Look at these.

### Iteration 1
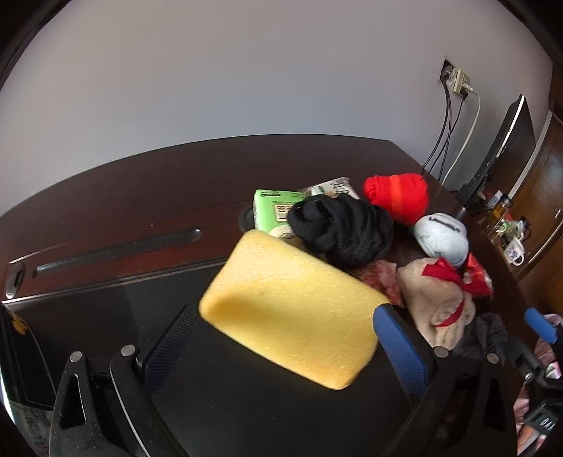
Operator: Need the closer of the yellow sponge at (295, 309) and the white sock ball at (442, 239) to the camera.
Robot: The yellow sponge
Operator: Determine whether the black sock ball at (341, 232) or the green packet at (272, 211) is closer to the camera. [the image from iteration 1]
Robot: The black sock ball
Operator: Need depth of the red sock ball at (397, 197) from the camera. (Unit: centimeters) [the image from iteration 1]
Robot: 21.1 centimeters

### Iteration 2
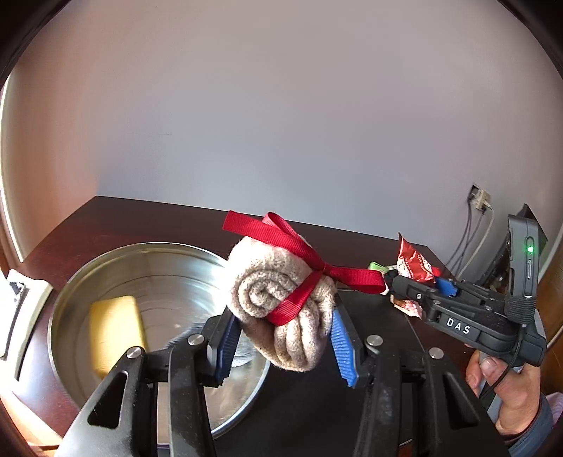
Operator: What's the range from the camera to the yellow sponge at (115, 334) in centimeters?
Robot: 16.7 centimeters

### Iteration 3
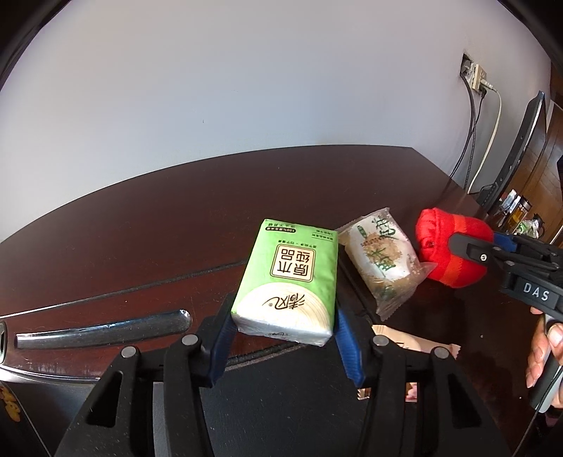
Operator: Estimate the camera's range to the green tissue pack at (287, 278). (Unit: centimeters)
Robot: 10.8 centimeters
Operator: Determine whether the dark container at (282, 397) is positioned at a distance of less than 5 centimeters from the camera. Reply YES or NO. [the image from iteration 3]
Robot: NO
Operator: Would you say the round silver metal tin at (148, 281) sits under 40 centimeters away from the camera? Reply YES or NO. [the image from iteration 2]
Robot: YES
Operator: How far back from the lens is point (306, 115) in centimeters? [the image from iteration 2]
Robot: 44.6 centimeters
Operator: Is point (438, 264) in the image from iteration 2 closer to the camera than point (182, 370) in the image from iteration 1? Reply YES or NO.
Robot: NO
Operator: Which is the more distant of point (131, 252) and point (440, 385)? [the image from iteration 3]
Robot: Point (131, 252)
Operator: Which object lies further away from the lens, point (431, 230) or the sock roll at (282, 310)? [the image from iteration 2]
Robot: Point (431, 230)
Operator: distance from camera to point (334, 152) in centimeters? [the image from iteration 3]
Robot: 31.6 centimeters
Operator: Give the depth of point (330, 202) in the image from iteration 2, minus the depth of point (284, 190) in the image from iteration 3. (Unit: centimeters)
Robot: 34.2 centimeters
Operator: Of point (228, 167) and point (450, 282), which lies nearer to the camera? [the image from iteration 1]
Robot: Point (450, 282)
